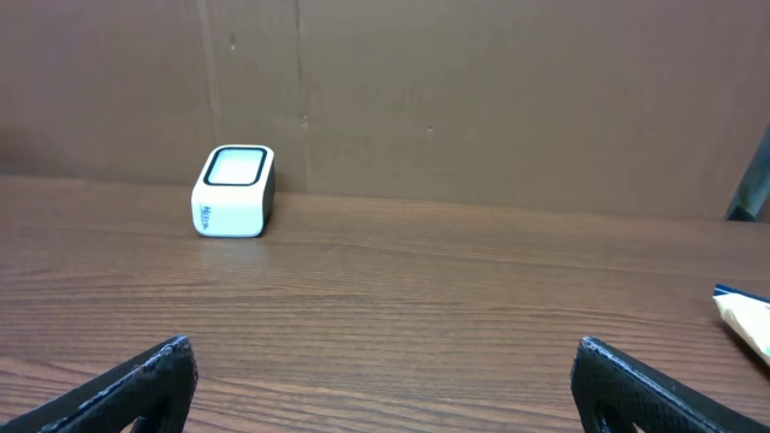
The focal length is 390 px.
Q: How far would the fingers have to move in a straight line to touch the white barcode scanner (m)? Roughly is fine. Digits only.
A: 0.44
